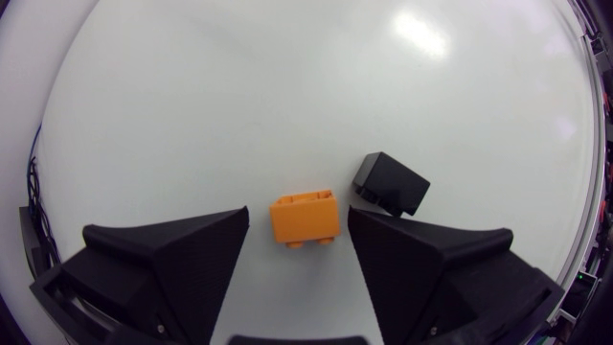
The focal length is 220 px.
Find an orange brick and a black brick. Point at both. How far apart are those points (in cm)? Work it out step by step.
Orange brick: at (306, 219), depth ≈ 9.8 cm
Black brick: at (392, 184), depth ≈ 9.4 cm
Offset across the image ≈ 4.4 cm
Depth offset = 9.8 − 9.4 = 0.4 cm
Straight-line distance = √(offset across the image² + depth offset²) = √(4.4² + 0.4²) = 4.4 cm
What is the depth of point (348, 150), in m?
0.13
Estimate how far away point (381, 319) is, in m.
0.06
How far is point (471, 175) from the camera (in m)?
0.12
